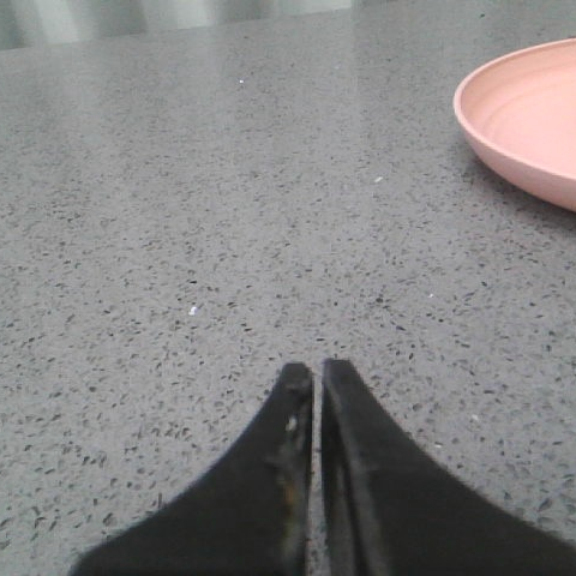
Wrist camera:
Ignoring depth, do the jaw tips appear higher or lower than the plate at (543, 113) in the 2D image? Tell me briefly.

The jaw tips are lower in the 2D image.

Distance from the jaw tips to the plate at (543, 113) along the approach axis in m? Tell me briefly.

I'd say 0.231 metres.

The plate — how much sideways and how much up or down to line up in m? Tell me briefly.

Correction is 0.128 metres to the right and 0.035 metres up.

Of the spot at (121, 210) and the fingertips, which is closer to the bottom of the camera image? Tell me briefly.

The fingertips are nearer the bottom of the camera image than the spot at (121, 210).

